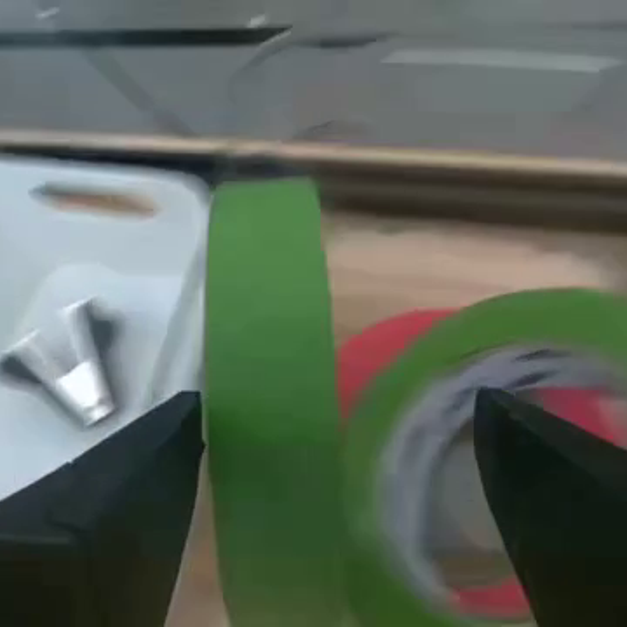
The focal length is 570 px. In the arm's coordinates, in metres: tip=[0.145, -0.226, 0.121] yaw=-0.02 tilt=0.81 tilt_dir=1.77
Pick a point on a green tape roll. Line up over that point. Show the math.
Green tape roll: pixel (265, 392)
Spot straight below the gripper: (378, 479)
Error right in the picture ≈ -0.012 m
Error up in the picture ≈ 0.000 m
Picture right, in the arm's axes = (cos(yaw), sin(yaw)) = (cos(-0.02), sin(-0.02)) = (1.000, -0.020)
Picture up, in the arm's axes = (-sin(yaw), cos(yaw)) = (0.020, 1.000)
Move = error right × picture right + error up × picture up = -0.012 × (1.000, -0.020) + 0.000 × (0.020, 1.000) = (-0.012, 0.000) m
New position = tip + move = (0.145, -0.226) + (-0.012, 0.000) = (0.133, -0.226) m
Length of the move = √((-0.012)² + 0.000²) = 0.012 m
Already lined up (within 0.02 m)? 0.012 < 0.02, so yes
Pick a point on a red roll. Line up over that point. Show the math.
Red roll: pixel (364, 352)
Spot straight below the gripper: (378, 479)
Error right in the picture ≈ -0.004 m
Error up in the picture ≈ 0.049 m
Picture right, in the arm's axes = (cos(yaw), sin(yaw)) = (cos(-0.02), sin(-0.02)) = (1.000, -0.020)
Picture up, in the arm's axes = (-sin(yaw), cos(yaw)) = (0.020, 1.000)
Move = error right × picture right + error up × picture up = -0.004 × (1.000, -0.020) + 0.049 × (0.020, 1.000) = (-0.003, 0.049) m
New position = tip + move = (0.145, -0.226) + (-0.003, 0.049) = (0.142, -0.177) m
Length of the move = √((-0.003)² + 0.049²) = 0.049 m
Already lined up (within 0.02 m)? 0.049 ≥ 0.02, so no
